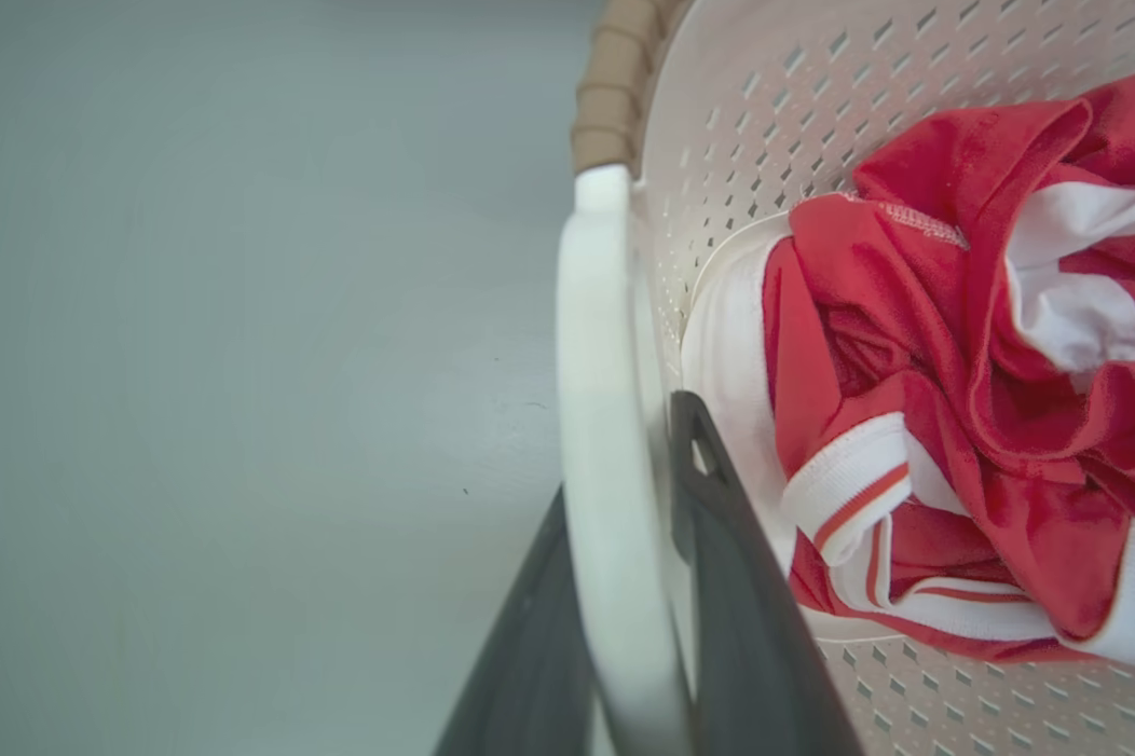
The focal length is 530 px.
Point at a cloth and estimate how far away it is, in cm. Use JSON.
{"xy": [983, 366], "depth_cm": 14.5}
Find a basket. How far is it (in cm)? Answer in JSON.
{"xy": [757, 78], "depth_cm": 13.7}
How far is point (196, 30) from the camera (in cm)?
22.9
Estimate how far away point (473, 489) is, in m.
0.23
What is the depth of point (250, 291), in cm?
23.5
